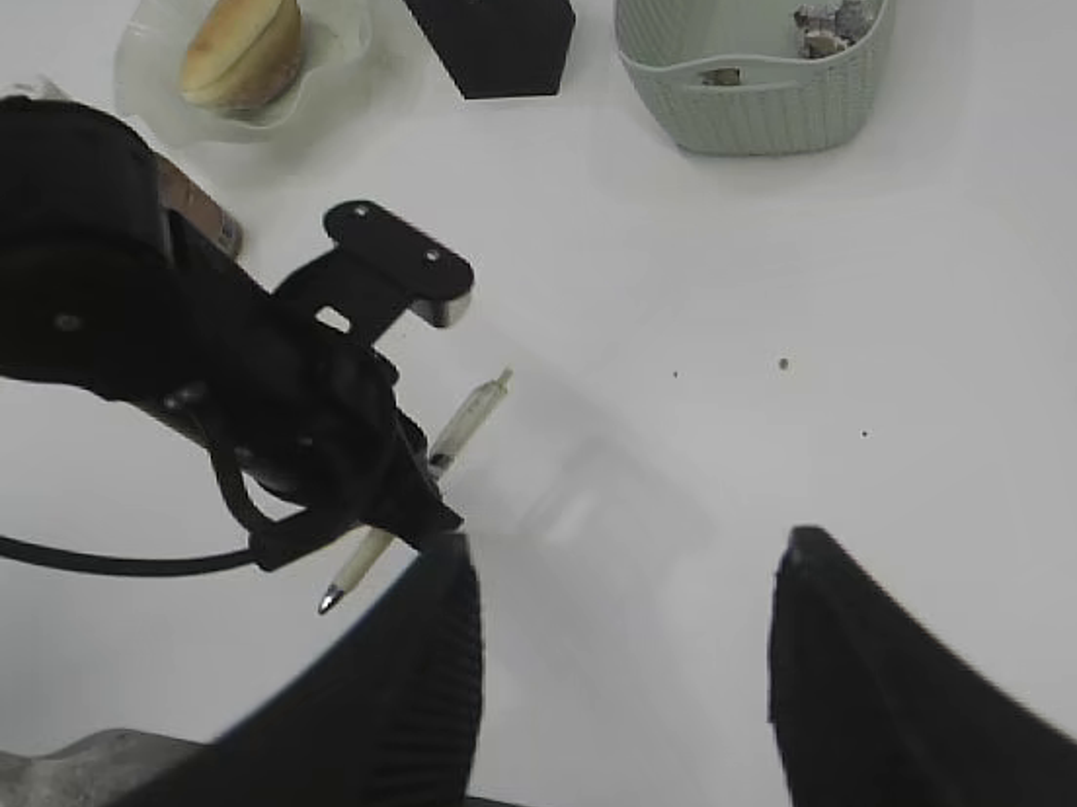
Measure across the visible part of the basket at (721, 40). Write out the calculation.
Actual span ≈ 15.0 cm
Edge pixels: (617, 40), (888, 40)
Span in the image = 888 - 617 = 271 px
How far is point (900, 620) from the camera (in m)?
0.093
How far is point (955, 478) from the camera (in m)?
0.471
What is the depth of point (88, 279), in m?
0.259
